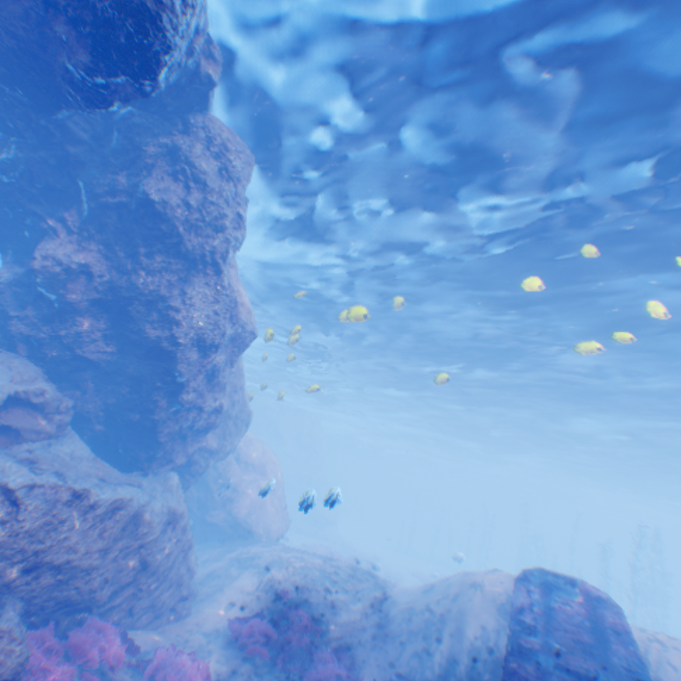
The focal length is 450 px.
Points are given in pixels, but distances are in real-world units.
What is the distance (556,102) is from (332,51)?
15.4ft

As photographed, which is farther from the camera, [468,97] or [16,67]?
[468,97]

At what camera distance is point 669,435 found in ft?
96.6

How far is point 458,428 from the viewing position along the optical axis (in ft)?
139

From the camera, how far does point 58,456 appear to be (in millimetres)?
9507

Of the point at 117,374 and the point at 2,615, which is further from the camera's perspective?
the point at 117,374

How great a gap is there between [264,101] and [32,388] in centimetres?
875

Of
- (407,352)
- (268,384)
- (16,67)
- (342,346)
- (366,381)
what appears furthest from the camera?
(268,384)

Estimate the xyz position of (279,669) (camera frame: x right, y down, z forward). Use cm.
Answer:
(-148, 777, 1058)

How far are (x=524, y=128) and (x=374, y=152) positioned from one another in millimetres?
3515

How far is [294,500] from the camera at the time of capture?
4774cm

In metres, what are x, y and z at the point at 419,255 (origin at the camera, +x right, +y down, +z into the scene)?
(2.71, -2.97, 15.95)

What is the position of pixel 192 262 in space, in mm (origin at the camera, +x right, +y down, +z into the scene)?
(-3789, -1979, 11131)

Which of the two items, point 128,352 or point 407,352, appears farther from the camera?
point 407,352

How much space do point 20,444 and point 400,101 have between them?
11241mm

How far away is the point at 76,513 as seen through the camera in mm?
8250

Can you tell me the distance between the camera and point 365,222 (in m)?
14.7

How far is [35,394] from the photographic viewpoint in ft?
32.3

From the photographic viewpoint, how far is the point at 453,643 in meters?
10.6

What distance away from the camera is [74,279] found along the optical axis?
33.2 ft

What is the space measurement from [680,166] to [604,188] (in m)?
1.44

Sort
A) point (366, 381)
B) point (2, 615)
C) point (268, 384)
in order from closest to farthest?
point (2, 615) → point (366, 381) → point (268, 384)

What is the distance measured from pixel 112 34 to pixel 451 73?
21.0 feet
